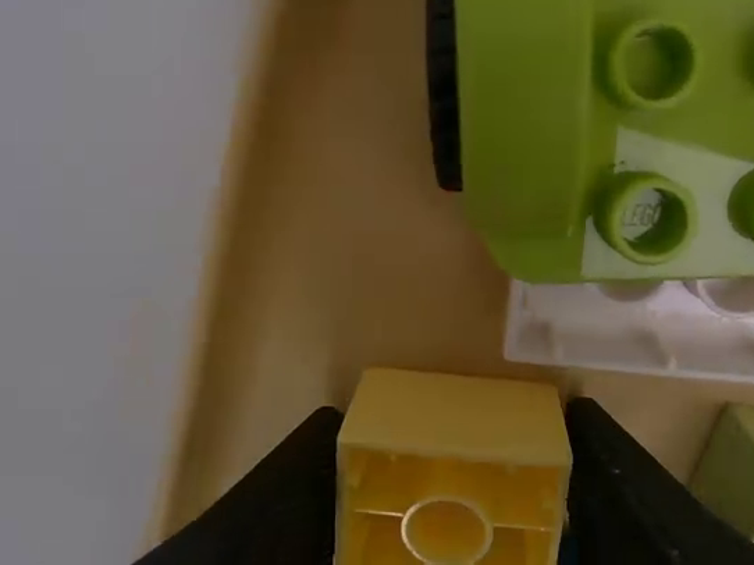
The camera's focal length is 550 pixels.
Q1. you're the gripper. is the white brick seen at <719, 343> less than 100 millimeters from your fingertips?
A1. Yep

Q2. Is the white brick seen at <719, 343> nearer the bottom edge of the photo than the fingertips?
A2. Nope

